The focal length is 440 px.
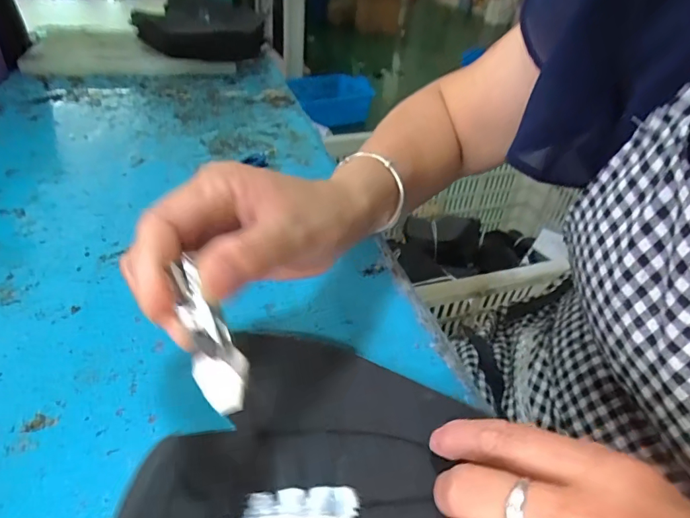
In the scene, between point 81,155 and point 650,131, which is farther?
point 81,155

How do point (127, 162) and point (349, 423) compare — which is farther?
point (127, 162)

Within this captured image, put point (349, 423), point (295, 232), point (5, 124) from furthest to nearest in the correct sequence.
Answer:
point (5, 124) > point (349, 423) > point (295, 232)

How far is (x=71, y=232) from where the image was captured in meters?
0.351

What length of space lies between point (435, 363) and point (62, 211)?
32.5cm

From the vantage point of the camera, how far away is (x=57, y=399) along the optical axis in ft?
0.769

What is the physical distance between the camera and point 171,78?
0.667 m

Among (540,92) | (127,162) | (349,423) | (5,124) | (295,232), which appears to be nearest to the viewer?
(295,232)

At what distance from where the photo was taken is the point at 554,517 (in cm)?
13.7

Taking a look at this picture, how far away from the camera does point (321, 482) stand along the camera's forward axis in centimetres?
20.3

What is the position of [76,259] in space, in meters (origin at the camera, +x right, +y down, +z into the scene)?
(-0.195, 0.000, 0.323)

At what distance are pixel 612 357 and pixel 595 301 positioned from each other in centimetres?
3.0

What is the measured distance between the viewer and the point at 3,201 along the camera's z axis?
37.7 cm

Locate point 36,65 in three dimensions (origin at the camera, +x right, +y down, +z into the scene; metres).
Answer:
(-0.450, -0.282, 0.646)

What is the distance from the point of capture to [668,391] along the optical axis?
0.204 metres

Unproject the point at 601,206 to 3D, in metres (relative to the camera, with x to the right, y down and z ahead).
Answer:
(0.142, -0.029, 0.245)

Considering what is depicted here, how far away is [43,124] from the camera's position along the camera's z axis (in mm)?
511

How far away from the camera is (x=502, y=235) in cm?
102.2

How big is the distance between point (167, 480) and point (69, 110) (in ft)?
1.724

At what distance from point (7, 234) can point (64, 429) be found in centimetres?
20.1

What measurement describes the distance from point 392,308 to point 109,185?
28.8cm

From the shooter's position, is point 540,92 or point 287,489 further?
point 540,92

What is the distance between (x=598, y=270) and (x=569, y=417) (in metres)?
0.110
